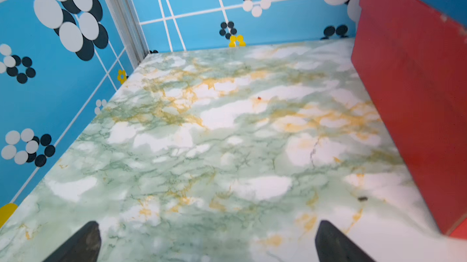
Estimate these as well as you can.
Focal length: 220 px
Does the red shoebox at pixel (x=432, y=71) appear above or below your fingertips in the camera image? above
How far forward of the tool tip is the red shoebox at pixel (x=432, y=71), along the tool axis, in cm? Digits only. 9.6
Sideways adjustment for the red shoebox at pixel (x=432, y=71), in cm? 17.2 right
